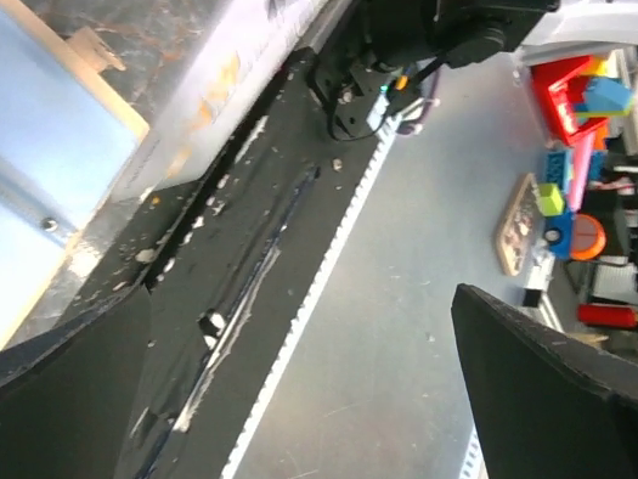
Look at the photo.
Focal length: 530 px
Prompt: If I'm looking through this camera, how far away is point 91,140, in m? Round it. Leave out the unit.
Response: 0.27

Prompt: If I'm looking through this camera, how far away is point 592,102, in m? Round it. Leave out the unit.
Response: 0.75

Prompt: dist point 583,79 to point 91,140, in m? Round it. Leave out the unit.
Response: 0.70

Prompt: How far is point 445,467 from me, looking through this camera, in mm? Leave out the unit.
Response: 578

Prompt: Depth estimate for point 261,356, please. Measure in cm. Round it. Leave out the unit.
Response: 37

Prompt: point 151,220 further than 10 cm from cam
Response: yes

